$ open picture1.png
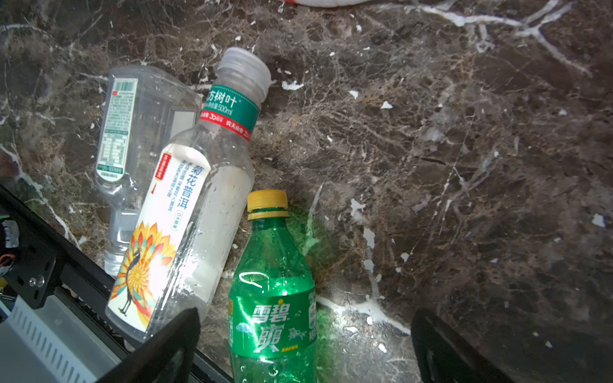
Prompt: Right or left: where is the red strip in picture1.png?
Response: left

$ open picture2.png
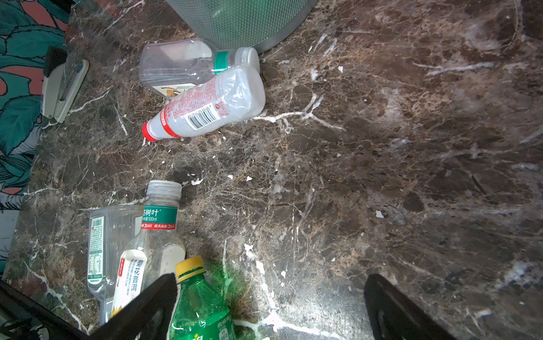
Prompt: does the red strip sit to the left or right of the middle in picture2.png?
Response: left

